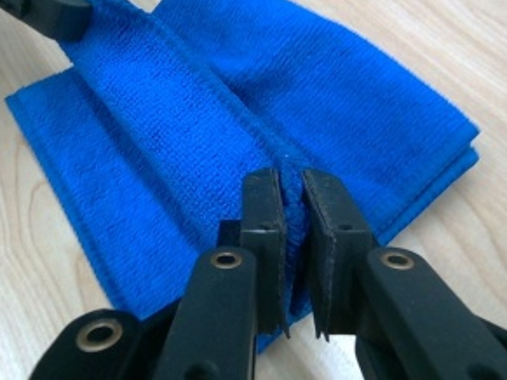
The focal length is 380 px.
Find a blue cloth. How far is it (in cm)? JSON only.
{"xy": [222, 86], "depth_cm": 11.9}
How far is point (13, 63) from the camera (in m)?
0.208
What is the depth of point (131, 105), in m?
0.122
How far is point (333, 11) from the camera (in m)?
0.213
